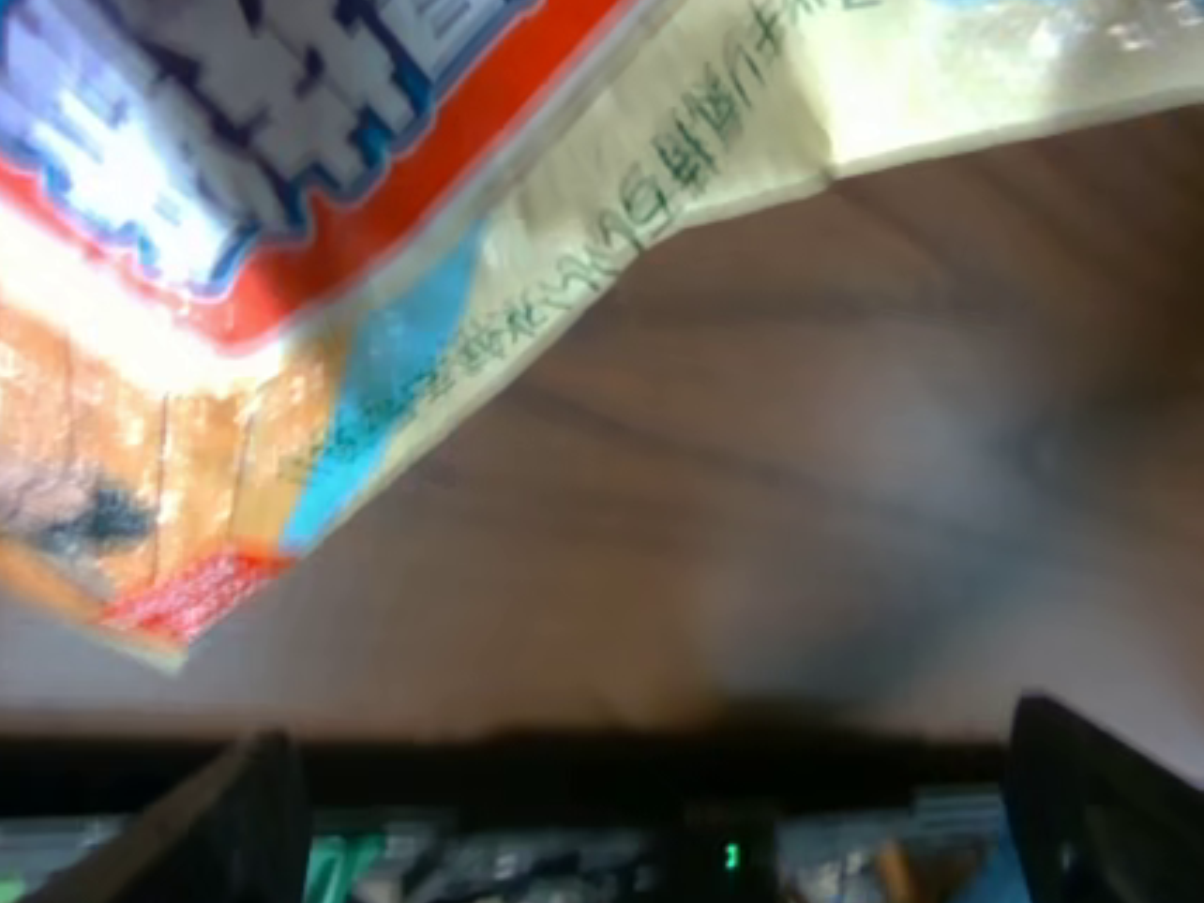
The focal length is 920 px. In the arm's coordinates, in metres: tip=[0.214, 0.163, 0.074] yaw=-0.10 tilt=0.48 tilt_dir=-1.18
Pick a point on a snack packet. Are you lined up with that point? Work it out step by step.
Snack packet: at (192, 203)
Where the gripper would land: (508, 280)
Error right in the image ~ -0.030 m
Error up in the image ~ 0.047 m
Image right, in the arm's axes = (cos(yaw), sin(yaw)) = (cos(-0.10), sin(-0.10)) = (0.995, -0.100)
Image up, in the arm's axes = (-sin(yaw), cos(yaw)) = (0.100, 0.995)
Move = error right * image right + error up * image up = -0.030 * (0.995, -0.100) + 0.047 * (0.100, 0.995) = (-0.025, 0.050) m
Goal = tip + move = (0.214, 0.163) + (-0.025, 0.050) = (0.189, 0.213) m
Distance to move = sqrt((-0.025)**2 + 0.050**2) = 0.056 m
Lined up (within 0.02 m)? 0.056 >= 0.02, so no
